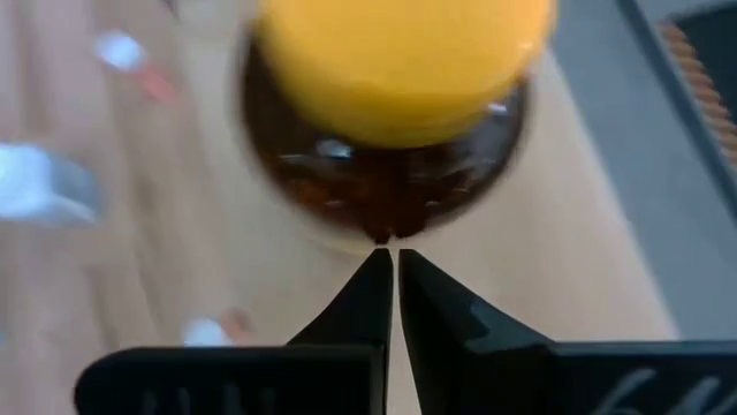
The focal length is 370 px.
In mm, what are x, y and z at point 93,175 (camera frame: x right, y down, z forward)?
(-242, -27, 332)

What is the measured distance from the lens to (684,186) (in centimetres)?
135.2

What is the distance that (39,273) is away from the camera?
1.025 feet

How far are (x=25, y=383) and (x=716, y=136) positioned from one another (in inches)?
78.10

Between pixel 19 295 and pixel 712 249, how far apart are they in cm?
181.2

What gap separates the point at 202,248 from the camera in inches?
12.79

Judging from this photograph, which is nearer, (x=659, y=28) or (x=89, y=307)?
(x=89, y=307)

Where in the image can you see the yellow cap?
[402, 52]

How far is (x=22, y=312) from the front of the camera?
305 mm

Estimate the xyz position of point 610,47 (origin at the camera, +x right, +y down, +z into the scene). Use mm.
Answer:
(958, -615, 1449)

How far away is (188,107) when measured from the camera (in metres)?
0.350

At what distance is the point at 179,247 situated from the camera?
1.062ft

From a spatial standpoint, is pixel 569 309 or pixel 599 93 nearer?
pixel 569 309

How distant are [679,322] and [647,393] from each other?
5.359 ft

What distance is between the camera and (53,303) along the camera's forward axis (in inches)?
12.13

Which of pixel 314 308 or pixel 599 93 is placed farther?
pixel 599 93

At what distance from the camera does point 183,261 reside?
322 mm

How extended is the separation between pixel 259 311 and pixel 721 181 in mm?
1760
